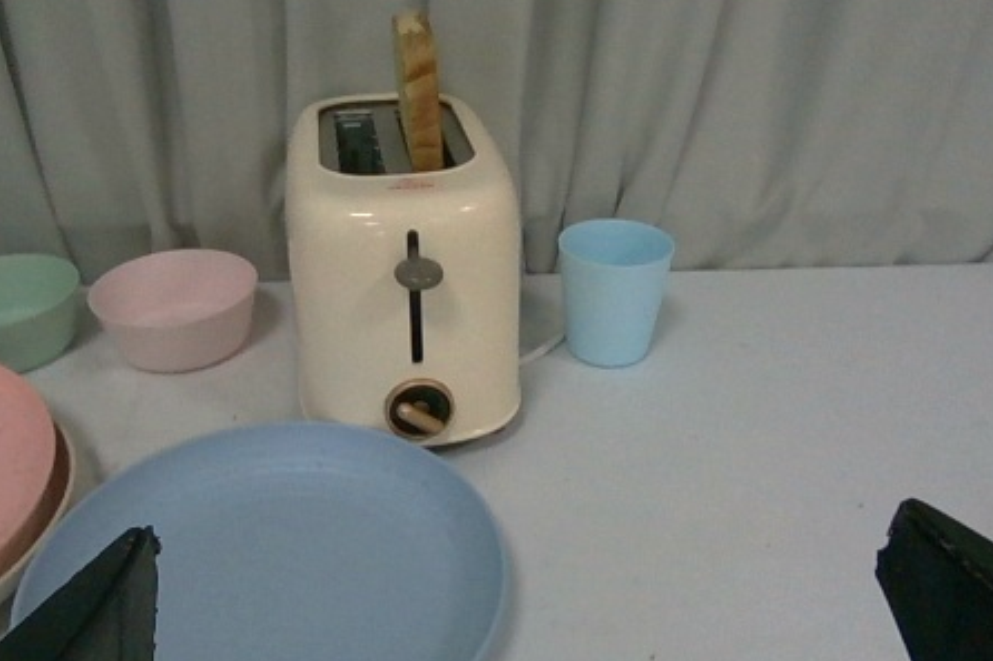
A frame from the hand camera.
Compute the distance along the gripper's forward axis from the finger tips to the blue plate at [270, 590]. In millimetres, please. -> Around 240 mm forward.
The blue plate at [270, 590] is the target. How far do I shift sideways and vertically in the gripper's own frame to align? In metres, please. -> The gripper should go 0.079 m left and 0.260 m down.
